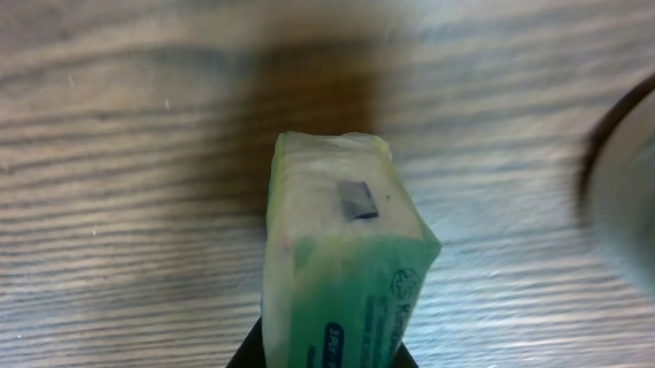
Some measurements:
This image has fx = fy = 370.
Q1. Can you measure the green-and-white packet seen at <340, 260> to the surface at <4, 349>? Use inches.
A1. 5.9 in.

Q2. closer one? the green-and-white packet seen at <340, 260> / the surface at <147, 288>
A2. The green-and-white packet seen at <340, 260>.

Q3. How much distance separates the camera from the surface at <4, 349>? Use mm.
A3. 130 mm.

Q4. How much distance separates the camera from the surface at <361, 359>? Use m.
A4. 0.060 m.

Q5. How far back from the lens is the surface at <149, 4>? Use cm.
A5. 8.8 cm.

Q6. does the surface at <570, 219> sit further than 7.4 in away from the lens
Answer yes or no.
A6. No.

